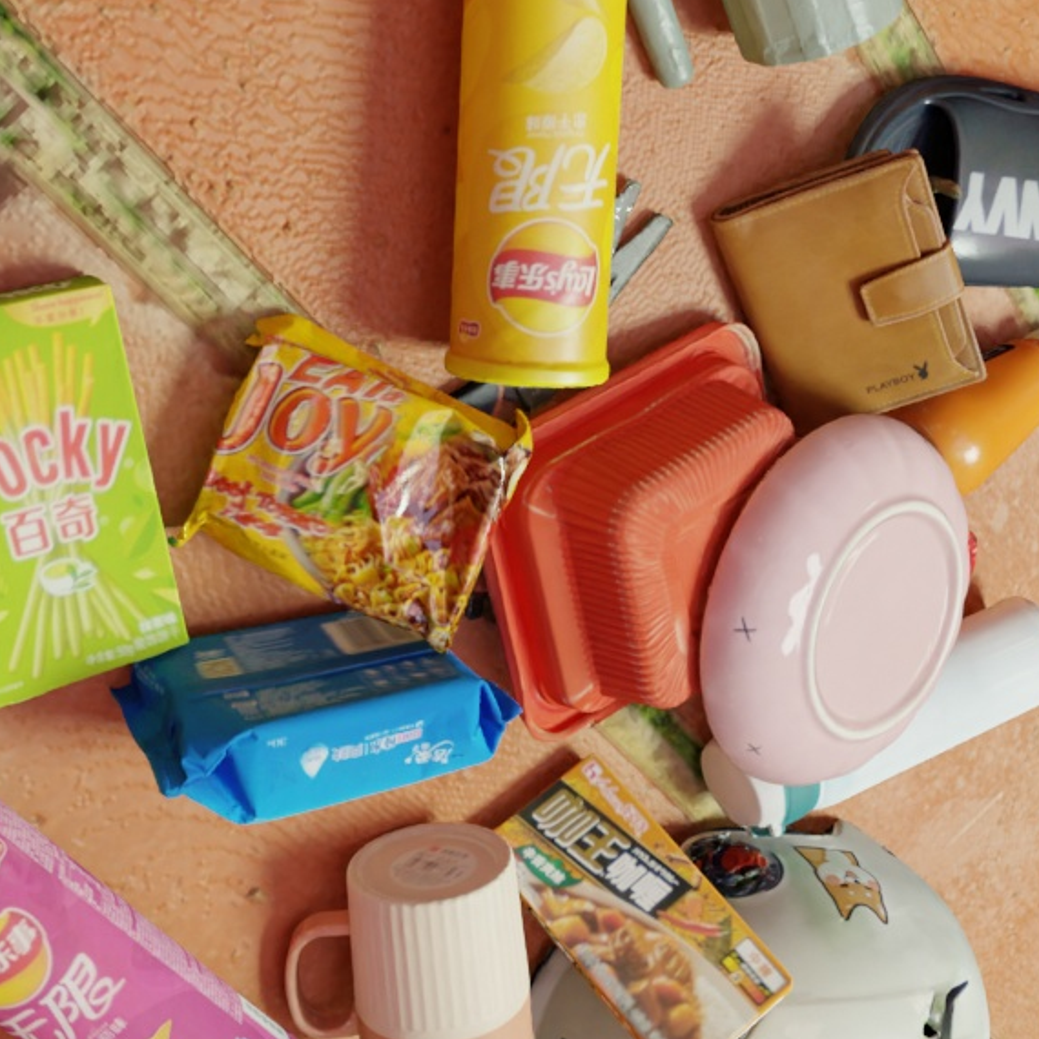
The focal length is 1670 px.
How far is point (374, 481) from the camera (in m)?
0.678
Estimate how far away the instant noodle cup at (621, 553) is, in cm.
80.1
